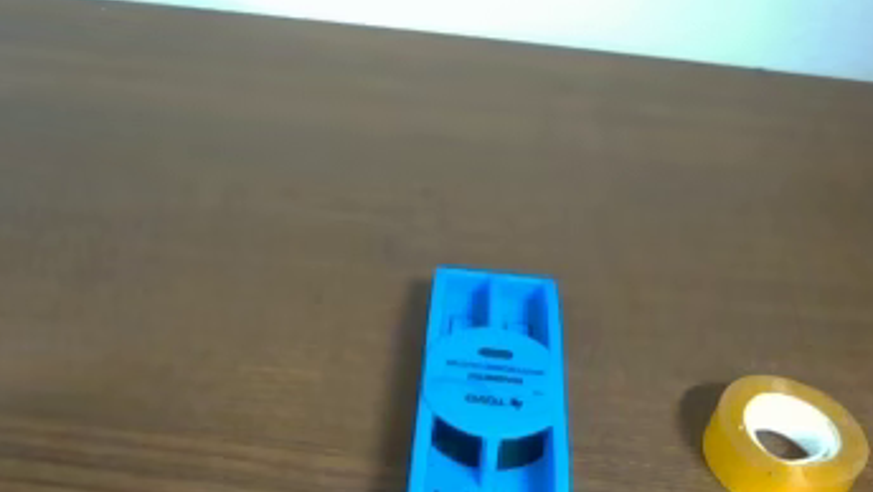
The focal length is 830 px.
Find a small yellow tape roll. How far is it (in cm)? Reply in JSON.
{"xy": [767, 404], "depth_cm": 31.8}
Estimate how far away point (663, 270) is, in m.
0.406
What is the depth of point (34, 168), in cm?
41.1
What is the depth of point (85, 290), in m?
0.348
